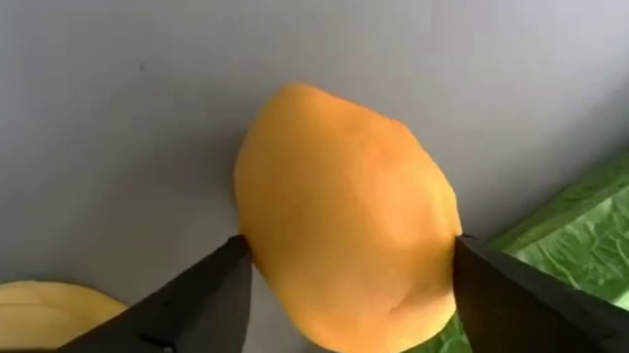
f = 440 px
Operator: Point (221, 289) closer than point (129, 292)? (yes/no)
Robot: Yes
Operator: Quick sanity check: point (68, 118) more than 200 mm out from the camera? (yes/no)
Robot: No
Operator: Find the depth of point (288, 231). Tell me briefly.
Robot: Measured from the camera, point (288, 231) is 93 mm away.
